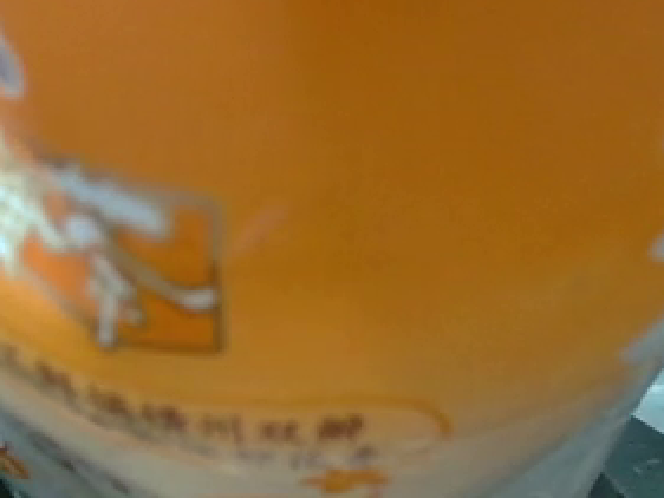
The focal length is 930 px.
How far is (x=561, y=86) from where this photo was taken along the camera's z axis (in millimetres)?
43

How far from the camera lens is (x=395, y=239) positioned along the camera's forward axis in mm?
45

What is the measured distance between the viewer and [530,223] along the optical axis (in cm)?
4.6

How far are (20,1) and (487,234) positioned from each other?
0.96 inches

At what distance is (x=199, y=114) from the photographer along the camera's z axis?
0.136 feet

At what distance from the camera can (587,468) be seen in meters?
0.071

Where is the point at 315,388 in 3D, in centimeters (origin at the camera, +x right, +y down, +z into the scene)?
(-0.1, 0.8, 5.1)

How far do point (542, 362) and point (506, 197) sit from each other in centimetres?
1.2

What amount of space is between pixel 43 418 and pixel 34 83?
0.024 meters

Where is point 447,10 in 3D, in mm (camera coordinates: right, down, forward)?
(5, -10, 40)

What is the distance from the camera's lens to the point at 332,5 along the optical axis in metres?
0.039

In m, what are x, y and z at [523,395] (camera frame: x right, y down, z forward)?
(0.011, 0.009, 0.054)

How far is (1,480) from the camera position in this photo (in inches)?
3.28

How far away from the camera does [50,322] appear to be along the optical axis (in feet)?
0.167

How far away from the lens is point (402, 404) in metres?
0.052

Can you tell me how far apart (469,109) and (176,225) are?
15 mm

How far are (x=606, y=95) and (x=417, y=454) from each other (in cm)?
2.4
